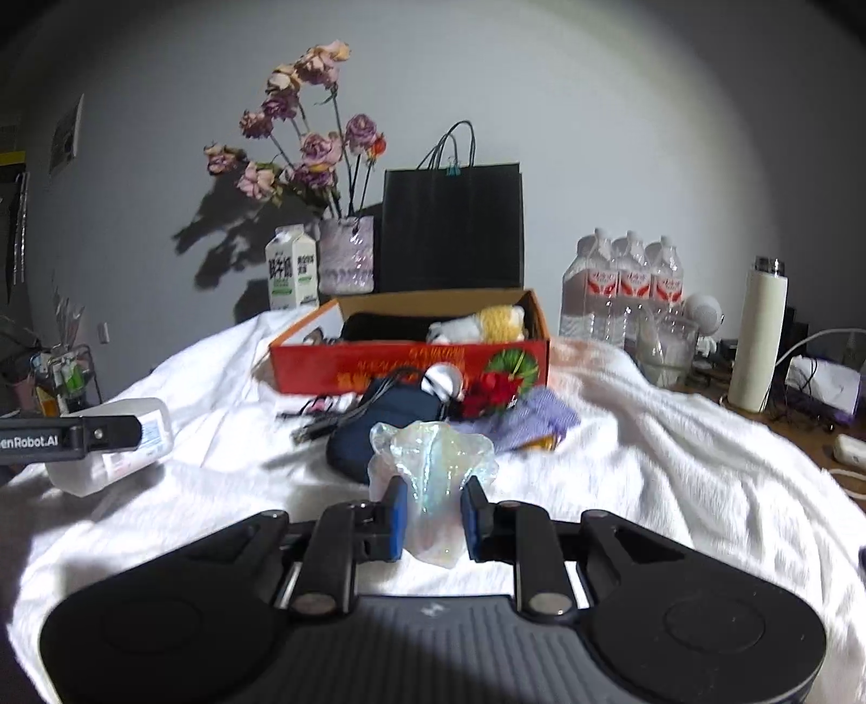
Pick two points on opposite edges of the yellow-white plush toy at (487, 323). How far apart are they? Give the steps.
Physical size ≈ 11.6 cm
Edges: (430, 325), (523, 323)
Size in pixels = √((523 − 430)² + (325 − 323)²) = 93 px
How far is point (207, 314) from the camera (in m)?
1.006
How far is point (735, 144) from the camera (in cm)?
49.5
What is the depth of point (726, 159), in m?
0.515
